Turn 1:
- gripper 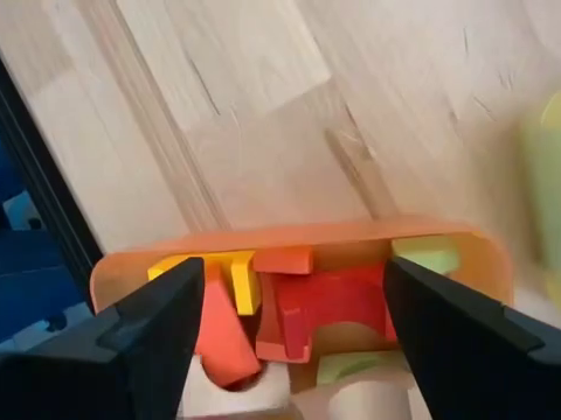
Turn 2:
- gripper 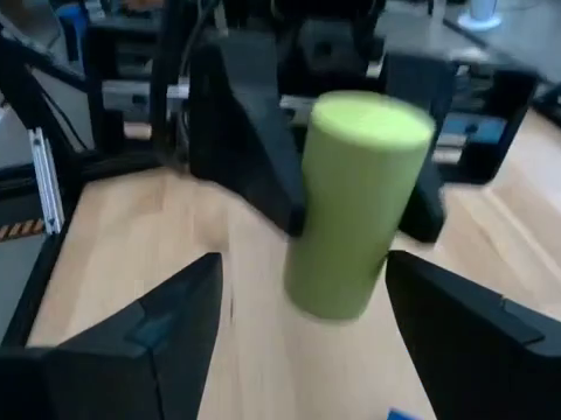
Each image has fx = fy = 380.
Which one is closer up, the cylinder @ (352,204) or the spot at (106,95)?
The cylinder @ (352,204).
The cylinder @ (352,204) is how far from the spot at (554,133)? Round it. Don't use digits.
Twenty-three inches.
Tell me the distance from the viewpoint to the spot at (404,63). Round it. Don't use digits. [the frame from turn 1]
Eight inches.
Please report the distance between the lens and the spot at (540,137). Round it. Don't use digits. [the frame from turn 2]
Twenty-one inches.
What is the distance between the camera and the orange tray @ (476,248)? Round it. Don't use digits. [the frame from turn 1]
Six inches.
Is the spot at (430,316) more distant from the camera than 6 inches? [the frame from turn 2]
No.
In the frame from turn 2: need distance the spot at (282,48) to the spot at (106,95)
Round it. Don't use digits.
Three inches.
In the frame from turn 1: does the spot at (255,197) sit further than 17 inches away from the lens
No.
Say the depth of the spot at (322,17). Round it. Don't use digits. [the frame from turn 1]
Eight inches.
